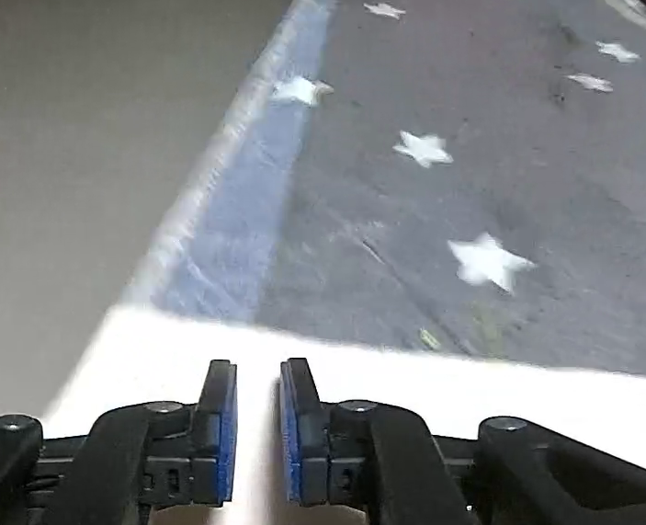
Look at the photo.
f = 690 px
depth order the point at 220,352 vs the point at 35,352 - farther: the point at 35,352
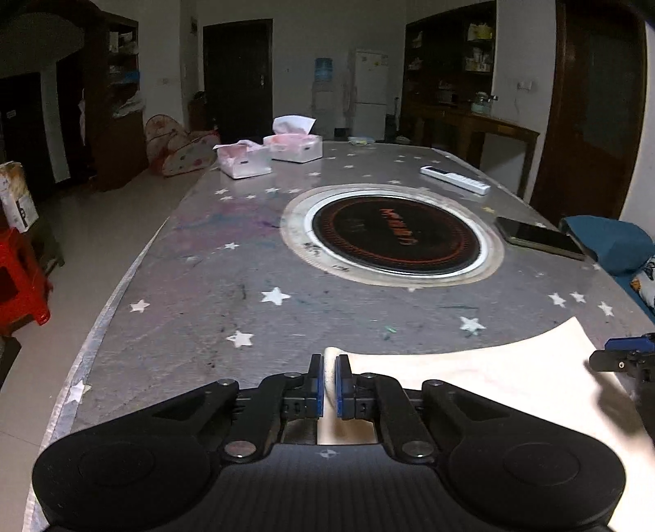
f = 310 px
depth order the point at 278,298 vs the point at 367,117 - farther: the point at 367,117
